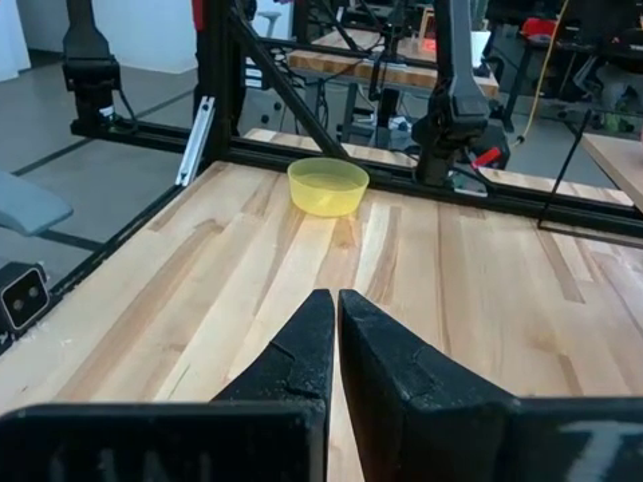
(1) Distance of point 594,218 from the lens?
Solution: 687 millimeters
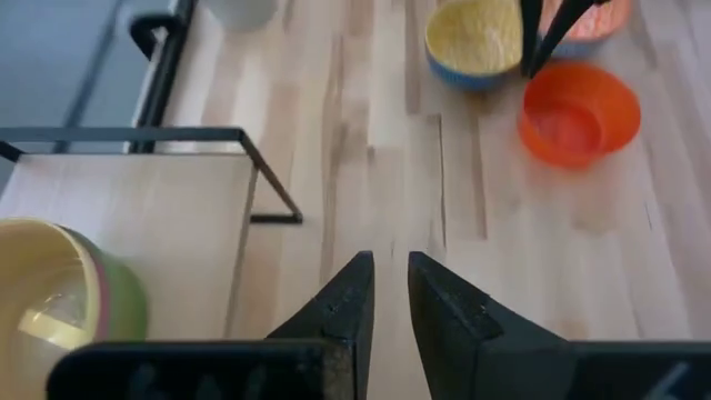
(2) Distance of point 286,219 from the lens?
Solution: 405 millimeters
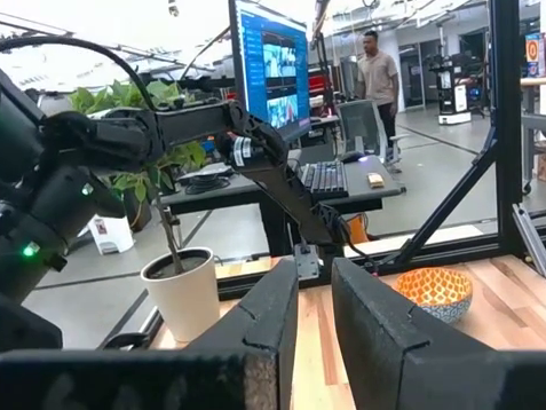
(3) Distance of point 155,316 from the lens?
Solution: 747 millimeters
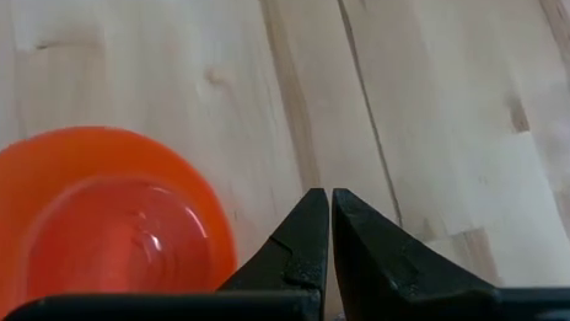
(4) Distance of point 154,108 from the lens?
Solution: 210 millimeters
